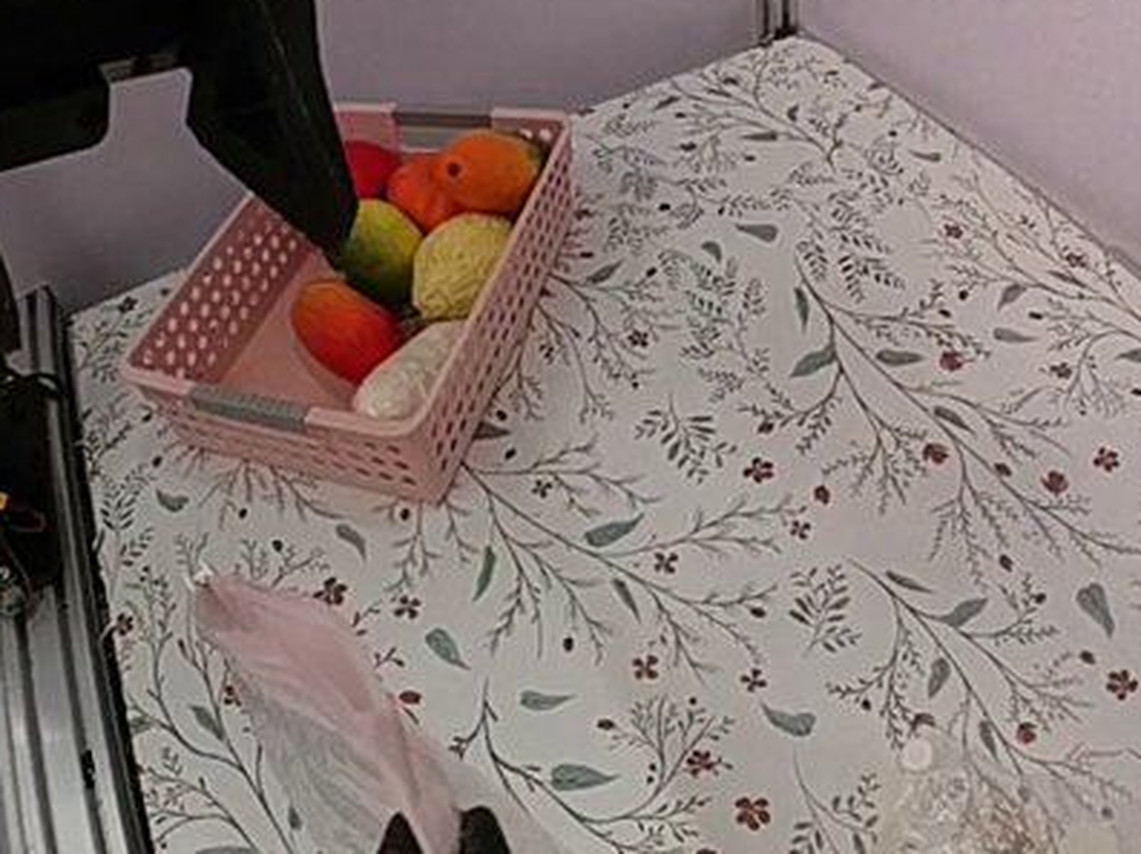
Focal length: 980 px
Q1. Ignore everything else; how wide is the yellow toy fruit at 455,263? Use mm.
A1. Around 47 millimeters.

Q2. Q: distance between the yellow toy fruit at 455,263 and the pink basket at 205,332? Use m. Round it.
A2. Around 0.18 meters.

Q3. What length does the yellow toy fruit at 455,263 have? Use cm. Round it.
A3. Around 7 centimeters.

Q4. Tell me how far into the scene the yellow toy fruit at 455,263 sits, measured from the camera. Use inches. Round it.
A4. Around 24 inches.

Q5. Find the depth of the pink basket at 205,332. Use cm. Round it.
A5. Around 65 centimeters.

